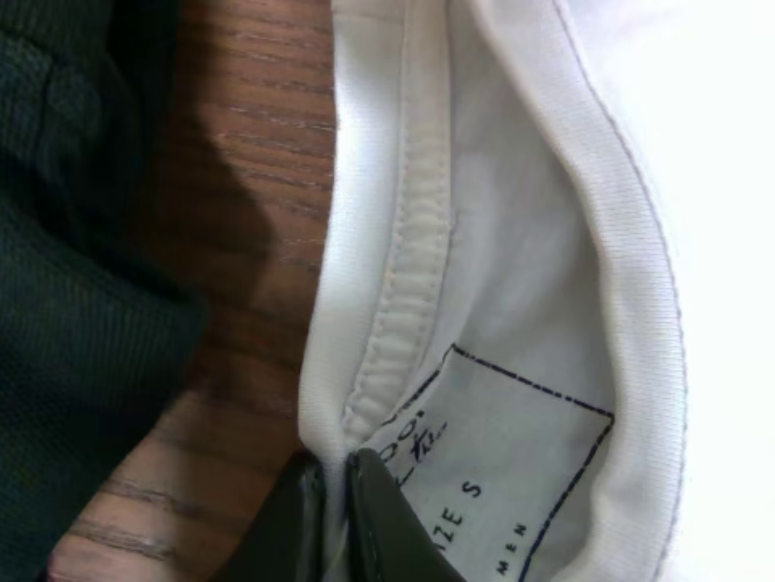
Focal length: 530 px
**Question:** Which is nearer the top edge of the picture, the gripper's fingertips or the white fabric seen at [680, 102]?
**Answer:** the white fabric seen at [680, 102]

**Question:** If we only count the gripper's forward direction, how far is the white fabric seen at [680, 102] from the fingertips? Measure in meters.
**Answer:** approximately 0.037 m

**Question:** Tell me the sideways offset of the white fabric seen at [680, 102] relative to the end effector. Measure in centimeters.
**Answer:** right: 6.8 cm

